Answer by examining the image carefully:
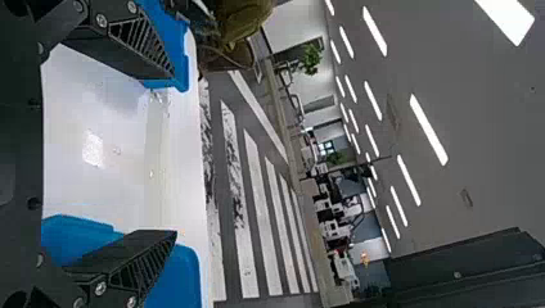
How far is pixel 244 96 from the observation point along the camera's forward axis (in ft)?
15.672

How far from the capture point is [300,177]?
7305 millimetres

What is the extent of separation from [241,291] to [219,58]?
75.82 inches

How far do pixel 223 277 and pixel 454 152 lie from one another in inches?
135.88

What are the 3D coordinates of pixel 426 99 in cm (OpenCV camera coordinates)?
(223.1, -79.9, 415.1)

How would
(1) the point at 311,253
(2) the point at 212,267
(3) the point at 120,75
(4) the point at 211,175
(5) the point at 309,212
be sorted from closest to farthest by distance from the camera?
(3) the point at 120,75 → (2) the point at 212,267 → (4) the point at 211,175 → (1) the point at 311,253 → (5) the point at 309,212

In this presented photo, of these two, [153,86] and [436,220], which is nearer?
[153,86]

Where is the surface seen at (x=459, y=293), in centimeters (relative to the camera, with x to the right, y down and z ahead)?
(86.9, 67.0, 131.6)

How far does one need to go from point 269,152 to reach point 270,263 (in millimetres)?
2375

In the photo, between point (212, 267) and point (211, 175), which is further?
point (211, 175)

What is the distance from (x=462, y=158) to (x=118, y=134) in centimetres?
420.4

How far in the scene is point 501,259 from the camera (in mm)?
1327

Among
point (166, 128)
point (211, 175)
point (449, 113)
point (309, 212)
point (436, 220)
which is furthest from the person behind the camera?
point (309, 212)

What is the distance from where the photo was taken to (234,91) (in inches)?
167.48

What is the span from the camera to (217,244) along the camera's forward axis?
2280 millimetres

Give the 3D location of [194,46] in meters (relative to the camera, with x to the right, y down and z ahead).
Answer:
(-0.269, -0.348, 0.912)

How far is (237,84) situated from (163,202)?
421.8 cm

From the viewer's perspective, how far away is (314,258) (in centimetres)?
652.7

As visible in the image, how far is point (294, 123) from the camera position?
8075mm

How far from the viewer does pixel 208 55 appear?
5.840 ft

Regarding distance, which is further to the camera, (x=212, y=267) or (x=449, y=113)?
(x=449, y=113)

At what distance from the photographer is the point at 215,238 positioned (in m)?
2.261

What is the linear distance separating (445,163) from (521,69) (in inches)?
86.33
